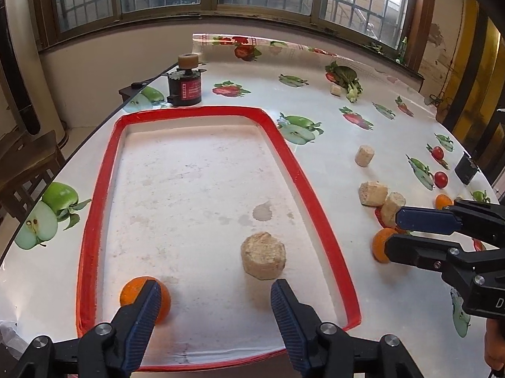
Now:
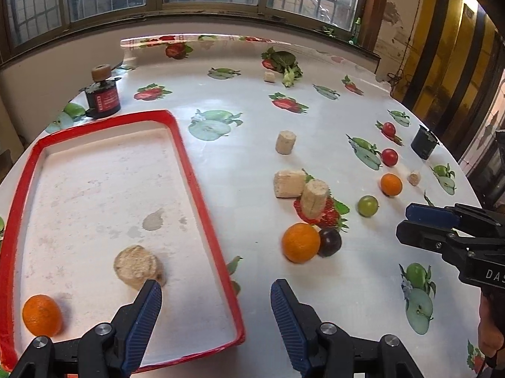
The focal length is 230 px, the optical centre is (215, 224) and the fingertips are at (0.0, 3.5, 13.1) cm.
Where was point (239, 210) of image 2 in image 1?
[333, 211]
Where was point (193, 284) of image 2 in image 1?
[308, 274]
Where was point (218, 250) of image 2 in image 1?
[337, 245]
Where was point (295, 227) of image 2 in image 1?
[385, 231]
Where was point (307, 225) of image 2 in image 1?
[392, 230]
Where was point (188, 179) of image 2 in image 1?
[295, 177]
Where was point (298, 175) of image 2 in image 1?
[382, 186]
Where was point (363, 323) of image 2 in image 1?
[424, 321]
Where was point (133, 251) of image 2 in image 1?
[262, 237]
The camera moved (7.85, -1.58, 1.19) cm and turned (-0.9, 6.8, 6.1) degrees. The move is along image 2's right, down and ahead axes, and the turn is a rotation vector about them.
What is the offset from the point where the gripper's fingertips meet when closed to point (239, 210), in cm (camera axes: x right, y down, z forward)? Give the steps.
Match in image 1: (333, 211)
Lens distortion: too large to triangulate
Estimated depth ≈ 23.3 cm
Right of the camera = (x - centre x) × depth / focal length = (239 - 215) × 23.3 / 230 = 2.4 cm
Down from the camera = (y - centre y) × depth / focal length = (210 - 224) × 23.3 / 230 = -1.4 cm
Offset = (right, down, depth) - fingertips = (2.4, -1.4, 23.3) - (0.0, 3.5, 13.1) = (2.4, -4.9, 10.2) cm
Between the fingers? no
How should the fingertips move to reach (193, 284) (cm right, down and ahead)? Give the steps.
Match in image 1: (308, 274)
Lens distortion: too large to triangulate
Estimated depth ≈ 18.5 cm
Right of the camera = (x - centre x) × depth / focal length = (193 - 215) × 18.5 / 230 = -1.8 cm
Down from the camera = (y - centre y) × depth / focal length = (284 - 224) × 18.5 / 230 = 4.8 cm
Offset = (right, down, depth) - fingertips = (-1.8, 4.8, 18.5) - (0.0, 3.5, 13.1) = (-1.8, 1.3, 5.4) cm
Between the fingers? no
